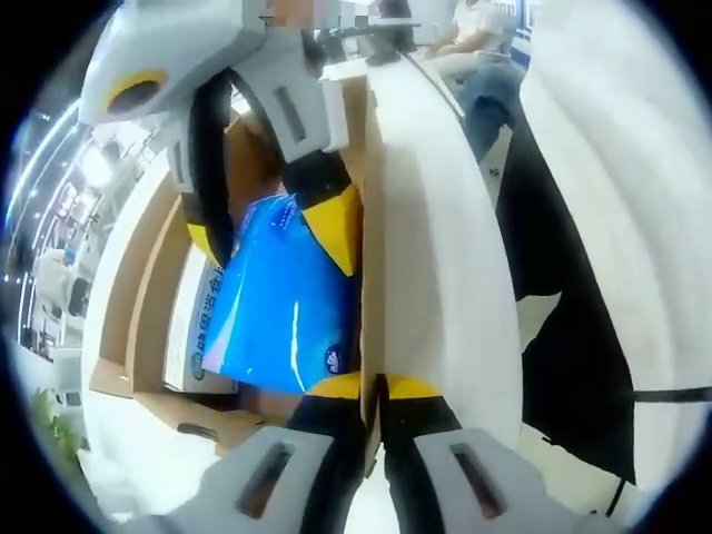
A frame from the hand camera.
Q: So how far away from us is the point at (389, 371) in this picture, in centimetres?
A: It's roughly 15.0 cm from the lens.
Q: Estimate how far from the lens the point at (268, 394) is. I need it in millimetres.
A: Close to 151 mm.
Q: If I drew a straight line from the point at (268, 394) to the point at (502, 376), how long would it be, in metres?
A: Looks like 0.171 m.
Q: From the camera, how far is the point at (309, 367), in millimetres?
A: 99 mm, roughly.
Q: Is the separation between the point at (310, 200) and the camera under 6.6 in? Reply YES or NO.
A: YES.
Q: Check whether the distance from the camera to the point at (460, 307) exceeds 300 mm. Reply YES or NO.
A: NO.
